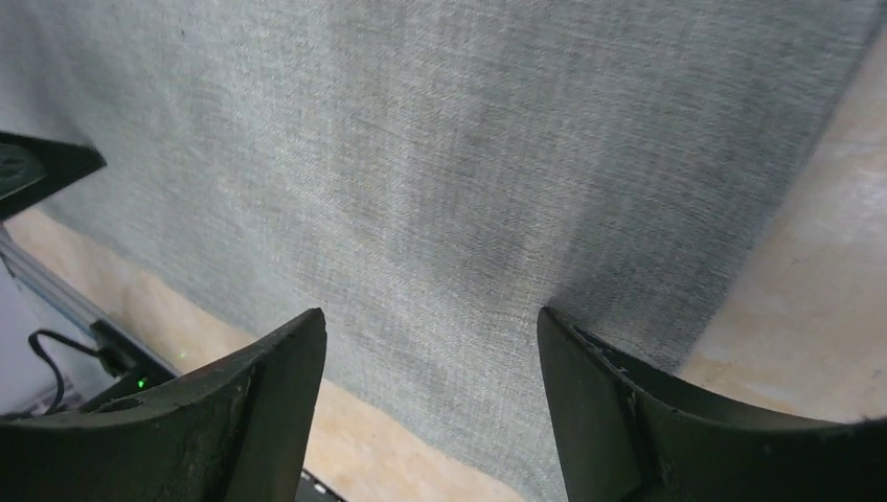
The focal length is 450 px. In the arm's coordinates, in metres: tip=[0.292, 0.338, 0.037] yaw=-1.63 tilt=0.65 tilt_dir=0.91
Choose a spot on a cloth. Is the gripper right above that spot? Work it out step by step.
Cloth: pixel (429, 166)
Spot straight below the gripper: (462, 286)
Offset right in the image ≈ -0.013 m
Offset up in the image ≈ 0.043 m
Image right, in the arm's axes = (cos(yaw), sin(yaw)) = (cos(-1.63), sin(-1.63)) = (-0.059, -0.998)
Image up, in the arm's axes = (-sin(yaw), cos(yaw)) = (0.998, -0.059)
Move = offset right * image right + offset up * image up = -0.013 * (-0.059, -0.998) + 0.043 * (0.998, -0.059) = (0.044, 0.010) m
Target = tip + move = (0.292, 0.338) + (0.044, 0.010) = (0.336, 0.348) m
Distance to move = sqrt(0.044^2 + 0.010^2) = 0.045 m
Lined up (within 0.02 m)? 0.045 >= 0.02, so no
